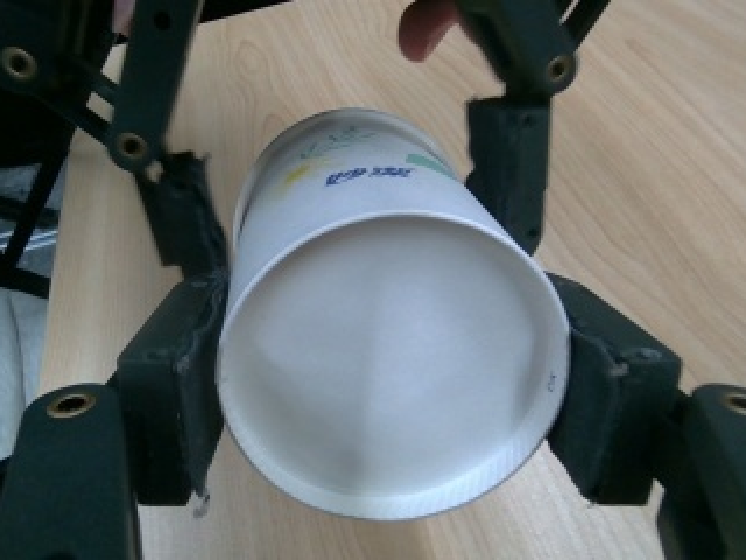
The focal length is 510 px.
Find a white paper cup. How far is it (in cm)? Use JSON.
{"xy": [397, 344], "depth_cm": 7.6}
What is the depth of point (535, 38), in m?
0.104
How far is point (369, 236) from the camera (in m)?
0.070
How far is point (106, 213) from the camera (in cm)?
26.9
